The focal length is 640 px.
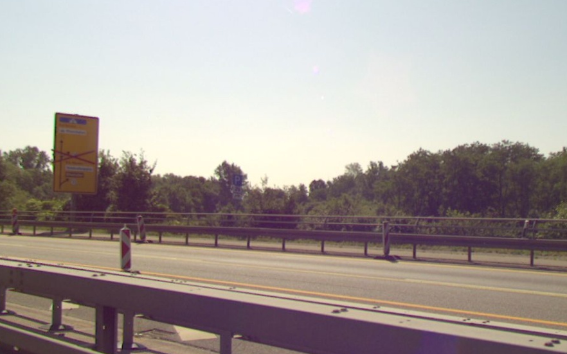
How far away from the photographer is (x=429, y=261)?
62.5ft

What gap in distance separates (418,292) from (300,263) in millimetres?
6607

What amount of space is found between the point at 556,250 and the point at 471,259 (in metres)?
3.00

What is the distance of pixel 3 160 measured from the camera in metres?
55.8

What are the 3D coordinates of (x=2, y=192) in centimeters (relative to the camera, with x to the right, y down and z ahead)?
(-2270, 127, 5424)

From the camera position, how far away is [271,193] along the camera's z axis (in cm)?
3366

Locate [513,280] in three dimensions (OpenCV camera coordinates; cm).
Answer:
(539, 237, 1460)

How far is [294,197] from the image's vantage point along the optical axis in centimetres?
3348

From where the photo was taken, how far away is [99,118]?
145ft

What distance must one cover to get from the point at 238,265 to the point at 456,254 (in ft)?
25.0

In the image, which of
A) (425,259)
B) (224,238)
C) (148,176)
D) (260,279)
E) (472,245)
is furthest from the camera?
(148,176)

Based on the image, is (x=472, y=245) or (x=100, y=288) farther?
(x=472, y=245)

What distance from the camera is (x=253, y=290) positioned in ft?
44.9

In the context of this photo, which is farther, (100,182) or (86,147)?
(100,182)

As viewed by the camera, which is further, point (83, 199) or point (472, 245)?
point (83, 199)

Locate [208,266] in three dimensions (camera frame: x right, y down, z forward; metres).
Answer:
(-2.14, 2.52, 18.79)

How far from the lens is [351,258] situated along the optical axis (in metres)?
20.3

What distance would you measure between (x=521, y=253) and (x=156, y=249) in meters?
13.4

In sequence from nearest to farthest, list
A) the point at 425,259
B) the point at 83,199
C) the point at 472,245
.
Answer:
the point at 472,245, the point at 425,259, the point at 83,199

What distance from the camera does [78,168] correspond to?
1738 inches

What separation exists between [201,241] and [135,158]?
14.6 m

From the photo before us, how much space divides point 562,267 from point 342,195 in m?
15.6

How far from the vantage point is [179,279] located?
15731 mm
